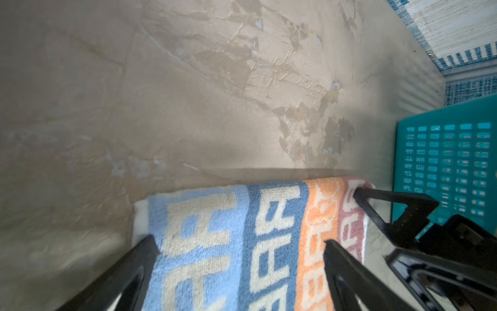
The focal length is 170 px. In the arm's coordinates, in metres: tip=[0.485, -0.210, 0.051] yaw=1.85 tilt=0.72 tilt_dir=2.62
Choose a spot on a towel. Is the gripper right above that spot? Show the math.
Towel: at (240, 238)
Going straight down, the gripper lands at: (218, 234)
Gap right in the picture ≈ 0.016 m
Gap up in the picture ≈ -0.007 m
Picture right, in the arm's axes = (cos(yaw), sin(yaw)) = (cos(1.85), sin(1.85)) = (-0.276, 0.961)
Picture up, in the arm's axes = (-sin(yaw), cos(yaw)) = (-0.961, -0.276)
Move = gap right × picture right + gap up × picture up = 0.016 × (-0.276, 0.961) + (-0.007) × (-0.961, -0.276) = (0.002, 0.017) m
Target = tip + move = (0.485, -0.210) + (0.002, 0.017) = (0.487, -0.193) m
Length of the move = √(0.002² + 0.017²) = 0.017 m
Lined up (within 0.02 m)? 0.017 < 0.02, so yes
